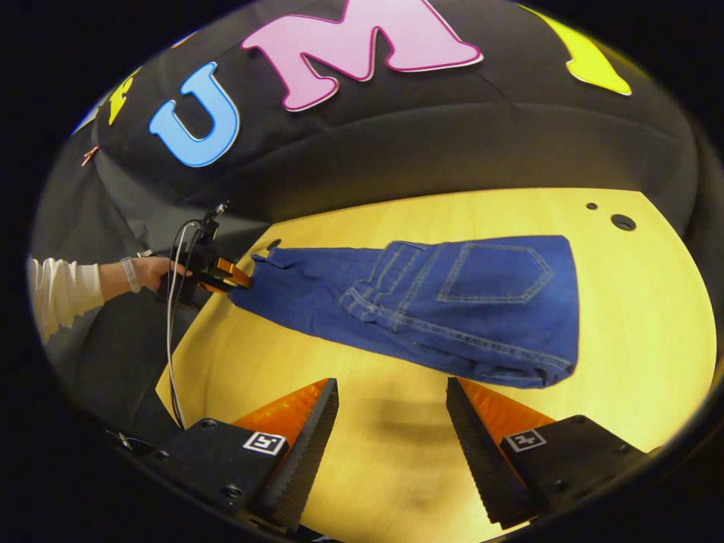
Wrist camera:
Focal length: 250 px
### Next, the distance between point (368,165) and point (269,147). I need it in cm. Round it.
~22 cm

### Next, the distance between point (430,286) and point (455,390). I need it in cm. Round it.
~18 cm

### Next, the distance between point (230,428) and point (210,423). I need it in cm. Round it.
~1 cm

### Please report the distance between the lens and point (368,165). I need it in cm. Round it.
~42 cm

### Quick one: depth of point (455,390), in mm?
~116 mm

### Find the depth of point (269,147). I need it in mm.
~415 mm

